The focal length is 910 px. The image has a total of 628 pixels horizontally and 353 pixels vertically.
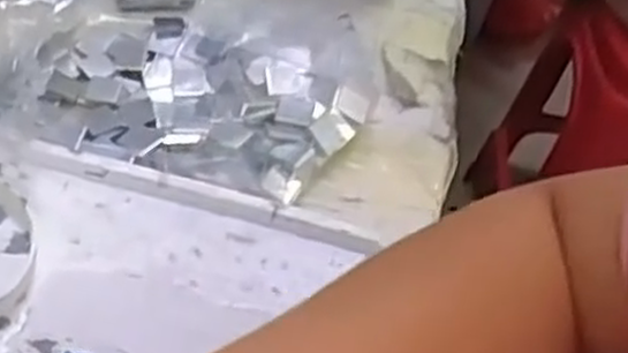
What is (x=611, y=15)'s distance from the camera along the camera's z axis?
3.592 ft

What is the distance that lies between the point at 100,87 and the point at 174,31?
0.07m

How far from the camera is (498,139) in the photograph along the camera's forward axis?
5.143ft

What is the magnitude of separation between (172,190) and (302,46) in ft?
0.44

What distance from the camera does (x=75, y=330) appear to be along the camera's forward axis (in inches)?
15.55

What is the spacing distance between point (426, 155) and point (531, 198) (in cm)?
17.4

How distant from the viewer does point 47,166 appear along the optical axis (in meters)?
0.46

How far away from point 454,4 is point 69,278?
1.161ft

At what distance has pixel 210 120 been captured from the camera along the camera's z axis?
510 mm

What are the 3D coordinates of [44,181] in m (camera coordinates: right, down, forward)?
(-0.140, 0.003, 0.458)

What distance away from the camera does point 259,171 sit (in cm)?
49.4

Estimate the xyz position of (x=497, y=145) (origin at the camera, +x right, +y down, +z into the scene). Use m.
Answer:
(0.302, -0.054, 1.588)

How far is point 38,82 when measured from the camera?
52.6 cm

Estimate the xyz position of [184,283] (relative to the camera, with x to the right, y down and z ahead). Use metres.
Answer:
(-0.062, 0.051, 0.433)

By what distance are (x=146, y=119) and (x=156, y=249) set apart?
103mm

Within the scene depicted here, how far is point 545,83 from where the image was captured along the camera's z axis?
1497 mm

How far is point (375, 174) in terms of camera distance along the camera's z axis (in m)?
0.54
